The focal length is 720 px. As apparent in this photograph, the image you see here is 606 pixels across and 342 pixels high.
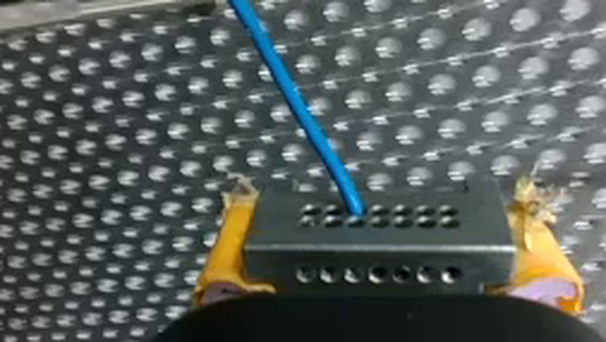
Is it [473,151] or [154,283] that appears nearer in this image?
[473,151]

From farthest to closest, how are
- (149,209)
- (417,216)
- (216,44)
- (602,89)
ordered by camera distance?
(149,209) → (216,44) → (602,89) → (417,216)

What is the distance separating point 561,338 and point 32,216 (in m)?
0.400

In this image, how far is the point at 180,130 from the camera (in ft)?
1.220

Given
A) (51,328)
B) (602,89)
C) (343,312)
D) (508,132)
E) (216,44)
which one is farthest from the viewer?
(51,328)

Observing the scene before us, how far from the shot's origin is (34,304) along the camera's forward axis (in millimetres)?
457

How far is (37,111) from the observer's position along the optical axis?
0.406 metres

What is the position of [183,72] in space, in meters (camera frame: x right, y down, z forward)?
(-0.058, -0.048, 0.362)

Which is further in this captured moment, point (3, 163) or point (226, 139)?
point (3, 163)

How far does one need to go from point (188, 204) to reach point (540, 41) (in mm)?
199

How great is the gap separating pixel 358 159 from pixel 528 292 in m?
0.226

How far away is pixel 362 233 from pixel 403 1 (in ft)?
0.692

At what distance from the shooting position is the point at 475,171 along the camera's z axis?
1.036 feet

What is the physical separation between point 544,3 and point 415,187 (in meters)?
0.100

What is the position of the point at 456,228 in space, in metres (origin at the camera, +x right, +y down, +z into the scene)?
(0.025, 0.009, 0.114)

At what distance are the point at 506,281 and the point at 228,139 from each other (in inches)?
10.33

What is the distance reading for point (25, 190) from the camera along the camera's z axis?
42.9 cm

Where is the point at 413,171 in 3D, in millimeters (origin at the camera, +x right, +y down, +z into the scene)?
(51, 0, 328)

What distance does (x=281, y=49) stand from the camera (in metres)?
0.335

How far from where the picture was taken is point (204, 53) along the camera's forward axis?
353mm

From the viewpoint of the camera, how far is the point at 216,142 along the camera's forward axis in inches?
14.44

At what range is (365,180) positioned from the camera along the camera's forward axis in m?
0.340

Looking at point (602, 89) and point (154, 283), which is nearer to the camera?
point (602, 89)
